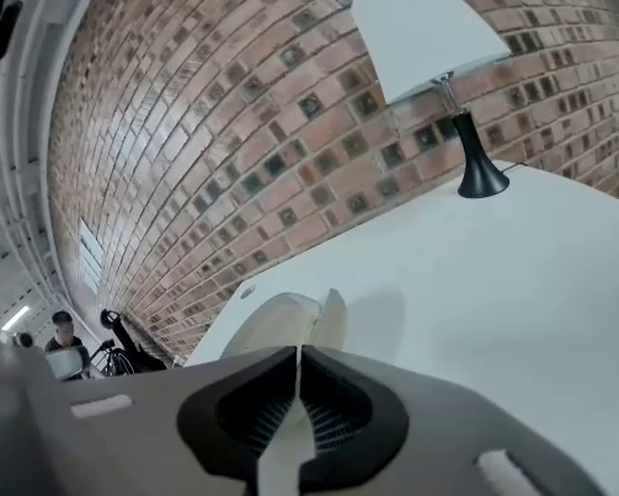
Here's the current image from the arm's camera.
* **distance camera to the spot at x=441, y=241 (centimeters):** 23.7
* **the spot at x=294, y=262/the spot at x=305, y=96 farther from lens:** spot at x=294, y=262
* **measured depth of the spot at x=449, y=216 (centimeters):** 26.9
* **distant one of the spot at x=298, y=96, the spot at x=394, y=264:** spot at x=298, y=96
